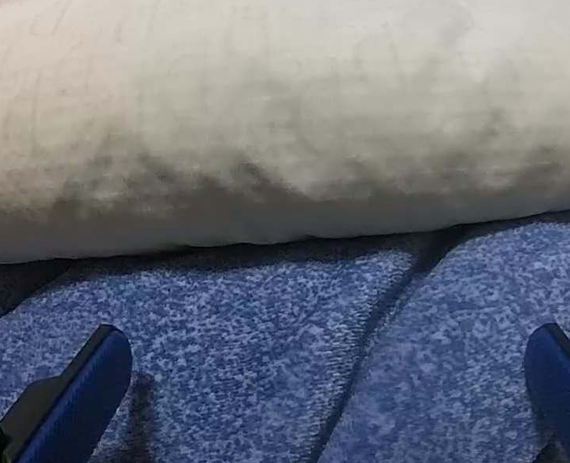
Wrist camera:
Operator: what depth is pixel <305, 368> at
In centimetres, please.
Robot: That's 12.8 cm.
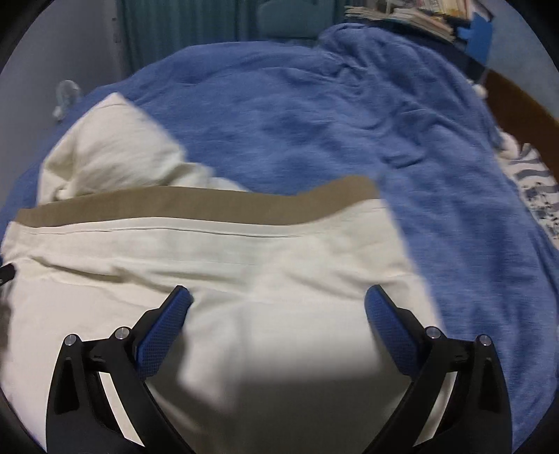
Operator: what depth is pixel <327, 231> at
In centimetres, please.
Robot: That's 13.2 cm.
